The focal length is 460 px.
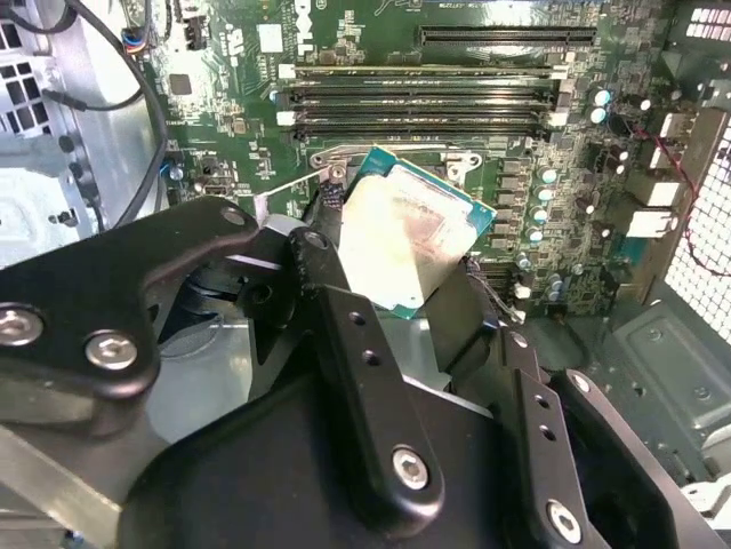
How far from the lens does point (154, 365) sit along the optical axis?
0.205 ft

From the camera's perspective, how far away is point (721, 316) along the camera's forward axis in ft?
0.754

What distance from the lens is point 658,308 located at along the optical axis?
0.270 m

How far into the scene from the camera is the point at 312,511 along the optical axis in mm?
57

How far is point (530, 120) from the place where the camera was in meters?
0.258

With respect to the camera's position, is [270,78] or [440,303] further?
[270,78]

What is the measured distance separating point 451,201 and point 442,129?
139 millimetres

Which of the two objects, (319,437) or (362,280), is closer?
(319,437)

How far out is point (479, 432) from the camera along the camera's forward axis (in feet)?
0.279

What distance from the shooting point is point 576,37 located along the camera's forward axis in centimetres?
22.8

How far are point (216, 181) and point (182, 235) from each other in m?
0.205

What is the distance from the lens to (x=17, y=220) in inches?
8.04

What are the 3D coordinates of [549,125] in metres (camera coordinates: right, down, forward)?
(0.102, -0.080, 0.246)

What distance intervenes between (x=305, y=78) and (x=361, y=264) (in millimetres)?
143

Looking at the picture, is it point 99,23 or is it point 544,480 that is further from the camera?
point 99,23

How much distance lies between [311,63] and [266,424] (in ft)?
0.741

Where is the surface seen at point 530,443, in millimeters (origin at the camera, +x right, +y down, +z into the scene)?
(29, 30, 79)

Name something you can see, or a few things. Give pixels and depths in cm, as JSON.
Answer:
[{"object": "cpu", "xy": [410, 243], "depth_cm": 14.4}]
